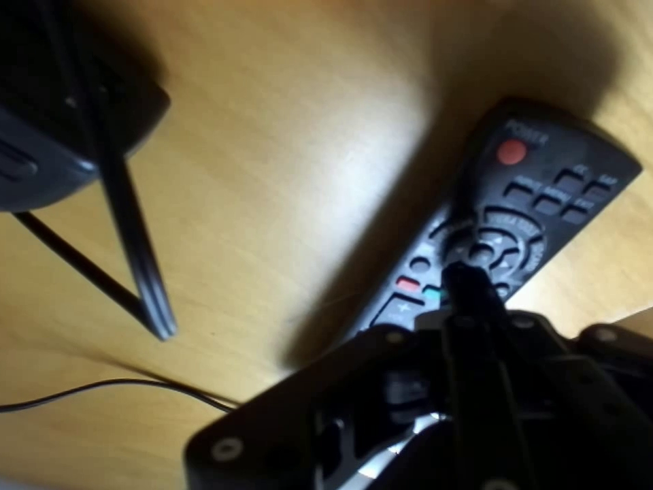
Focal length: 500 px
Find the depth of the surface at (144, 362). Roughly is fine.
approx. 26 centimetres
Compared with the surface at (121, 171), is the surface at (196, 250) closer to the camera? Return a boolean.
false
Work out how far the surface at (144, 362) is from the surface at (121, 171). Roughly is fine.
approx. 20 centimetres
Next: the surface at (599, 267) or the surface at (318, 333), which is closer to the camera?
the surface at (599, 267)
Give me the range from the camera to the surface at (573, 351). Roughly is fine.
approx. 11 centimetres
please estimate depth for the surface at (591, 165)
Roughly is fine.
approx. 13 centimetres
